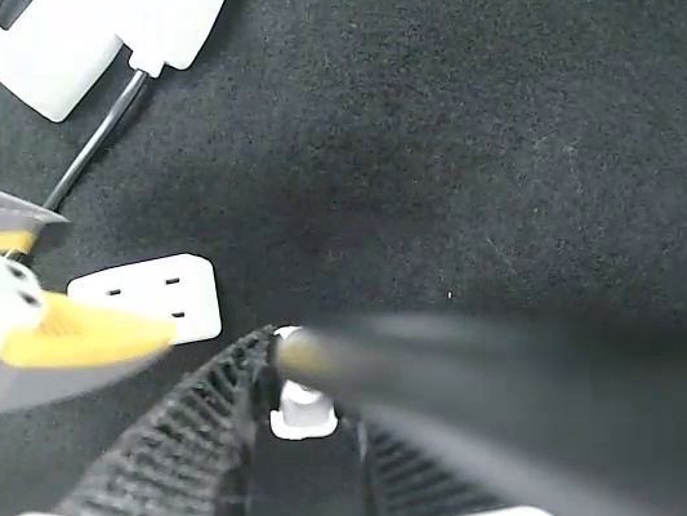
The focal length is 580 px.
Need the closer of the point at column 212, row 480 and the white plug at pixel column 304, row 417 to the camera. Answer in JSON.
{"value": "point at column 212, row 480"}
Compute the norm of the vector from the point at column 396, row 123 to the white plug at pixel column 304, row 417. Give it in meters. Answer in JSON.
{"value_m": 0.129}
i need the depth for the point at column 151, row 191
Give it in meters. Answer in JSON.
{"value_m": 0.224}
